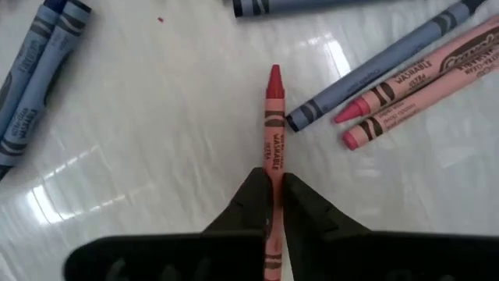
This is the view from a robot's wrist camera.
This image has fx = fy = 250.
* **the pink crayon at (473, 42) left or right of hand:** Right.
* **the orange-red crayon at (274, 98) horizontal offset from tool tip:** 0.1 centimeters to the left.
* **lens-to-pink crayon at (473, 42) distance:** 9.3 centimeters.
